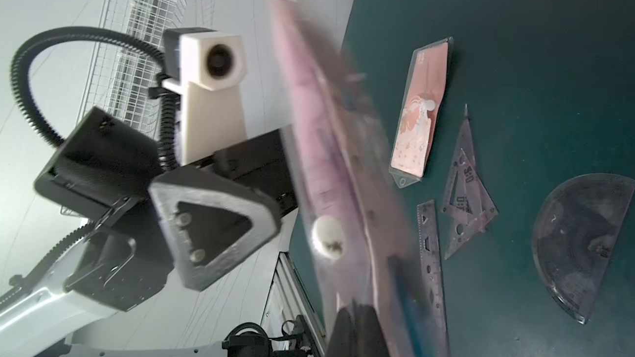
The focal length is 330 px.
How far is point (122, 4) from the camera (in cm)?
58.7
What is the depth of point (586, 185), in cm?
24.5
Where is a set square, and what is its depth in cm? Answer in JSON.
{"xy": [465, 193], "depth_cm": 34.0}
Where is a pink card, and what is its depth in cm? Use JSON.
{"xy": [423, 112], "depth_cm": 41.3}
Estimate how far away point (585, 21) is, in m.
0.275
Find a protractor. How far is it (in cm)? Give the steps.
Pixel: (582, 244)
Endpoints: (553, 297), (596, 173)
Apparent span = sqrt((596 - 553)^2 + (297 - 173)^2) = 131 px
Physical span: about 9.2 cm
Depth = focal length * physical span / apparent span = 330 * 9.2 / 131 = 23.2 cm
